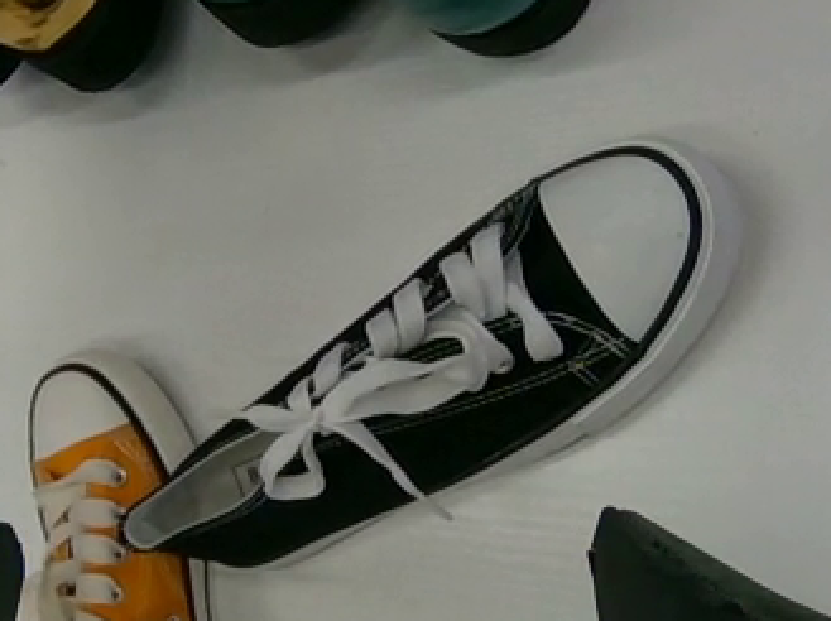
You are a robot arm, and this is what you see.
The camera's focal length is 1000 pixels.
If a hand at the photo's centre retreats from the orange shoe @ (112, 617), does it go left or right?
right
If the camera swivels sideways, in which direction, right or left, does the orange shoe @ (112, 617) get centred before it is lost?
left
If the gripper must avoid moving toward the black sneaker @ (549, 319), should it shift left or right in the camera image?
left
